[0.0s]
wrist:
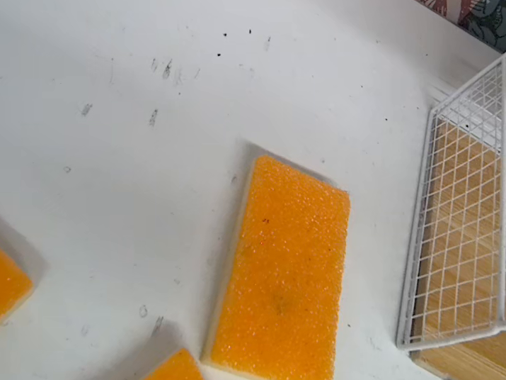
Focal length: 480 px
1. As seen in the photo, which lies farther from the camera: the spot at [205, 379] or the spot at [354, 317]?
Looks like the spot at [354, 317].
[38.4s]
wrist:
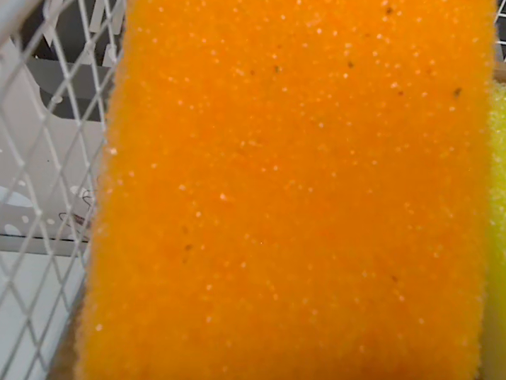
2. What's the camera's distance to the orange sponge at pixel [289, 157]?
8.0 cm from the camera.
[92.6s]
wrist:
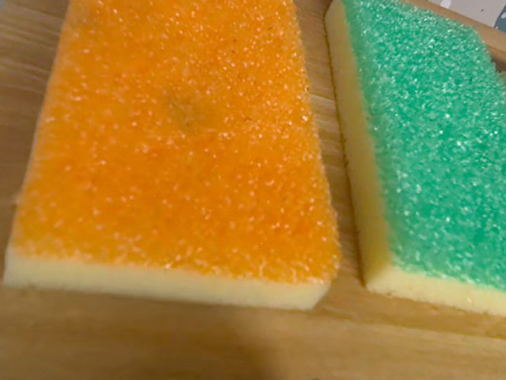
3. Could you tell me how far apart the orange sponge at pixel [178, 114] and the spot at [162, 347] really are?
Looks like 4.9 cm.
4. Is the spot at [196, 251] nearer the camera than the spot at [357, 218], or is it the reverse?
That's the spot at [196, 251].
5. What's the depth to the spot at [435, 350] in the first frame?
That's 30.6 cm.
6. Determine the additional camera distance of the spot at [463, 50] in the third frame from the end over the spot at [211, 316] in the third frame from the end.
About 19.3 cm further away.
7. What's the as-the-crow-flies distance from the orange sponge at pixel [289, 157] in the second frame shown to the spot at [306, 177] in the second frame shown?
~0.4 cm
